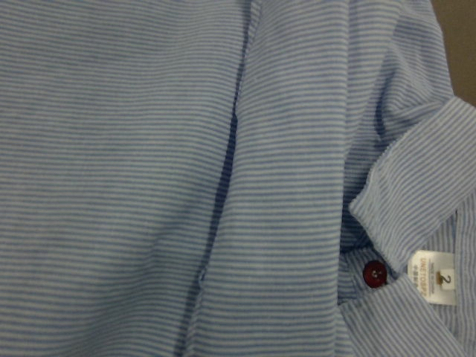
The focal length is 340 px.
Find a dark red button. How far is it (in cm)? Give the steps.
Location: (375, 274)
Edge pixels: (374, 260), (374, 288)
Apparent size = 288 - 260 = 28 px
Physical size ~ 1.3 cm
Depth = focal length * physical size / apparent size = 340 * 1.3 / 28 = 15.8 cm
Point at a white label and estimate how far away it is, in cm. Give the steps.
Location: (431, 272)
Edge pixels: (432, 251), (432, 303)
Apparent size = 303 - 251 = 52 px
Physical size ~ 2.6 cm
Depth = focal length * physical size / apparent size = 340 * 2.6 / 52 = 17.0 cm
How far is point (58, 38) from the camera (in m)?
0.171
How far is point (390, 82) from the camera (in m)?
0.186
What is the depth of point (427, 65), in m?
0.193
